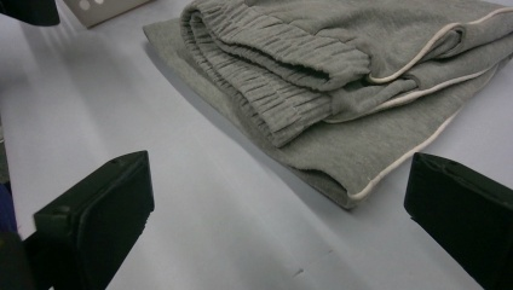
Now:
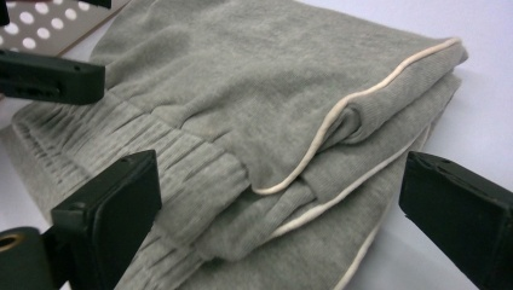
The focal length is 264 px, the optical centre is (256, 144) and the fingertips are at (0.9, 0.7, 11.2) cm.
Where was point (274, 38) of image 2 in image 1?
out of view
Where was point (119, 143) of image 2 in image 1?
[270, 33]
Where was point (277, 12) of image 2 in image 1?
out of view
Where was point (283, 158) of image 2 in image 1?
[395, 59]
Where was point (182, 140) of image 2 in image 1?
[319, 39]
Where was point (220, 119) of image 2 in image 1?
[348, 32]
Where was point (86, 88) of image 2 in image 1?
out of view
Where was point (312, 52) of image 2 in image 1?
[415, 6]
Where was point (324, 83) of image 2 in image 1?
[429, 22]
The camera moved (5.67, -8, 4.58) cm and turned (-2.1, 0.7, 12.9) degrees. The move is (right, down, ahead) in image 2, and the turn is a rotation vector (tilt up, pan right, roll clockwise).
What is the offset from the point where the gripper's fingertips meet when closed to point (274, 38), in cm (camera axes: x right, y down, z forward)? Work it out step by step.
Same point in image 1: out of view, so can't triangulate
Depth by eye ≈ 16.3 cm
Right of the camera = (x - centre x) × depth / focal length = (274 - 256) × 16.3 / 264 = 1.1 cm
Down from the camera = (y - centre y) × depth / focal length = (38 - 144) × 16.3 / 264 = -6.5 cm
Offset = (right, down, depth) - fingertips = (1.1, -6.5, 16.3) - (0.9, 0.7, 11.2) = (0.2, -7.2, 5.1) cm
If I closed now, would that point be between the fingertips? no
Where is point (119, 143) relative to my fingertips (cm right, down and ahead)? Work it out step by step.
Same point in image 1: (270, 33)
Lens distortion: small
Corrected for the turn = (270, 33) rotated by (2.1, -0.7, -12.9) degrees = (240, 22)
Shift in x = 240 - 119 = 121 px
Pixels from centre = 240 - 256 = -16 px
Depth = (focal length × move right - pixels from centre × move ahead) / shift = (264 × 5.67 - (-16) × 4.58) / 121 = (1496.88 - (-73.28)) / 121 = 1570.16 / 121 = 13.0 cm
Right of the camera = (x - centre x) × depth / focal length = (119 - 256) × 13.0 / 264 = -6.7 cm
Down from the camera = (y - centre y) × depth / focal length = (143 - 144) × 13.0 / 264 = 0.0 cm
Offset = (right, down, depth) - fingertips = (-6.7, 0.0, 13.0) - (0.9, 0.7, 11.2) = (-7.6, -0.7, 1.8) cm
If I closed now, would that point be between the fingertips? no
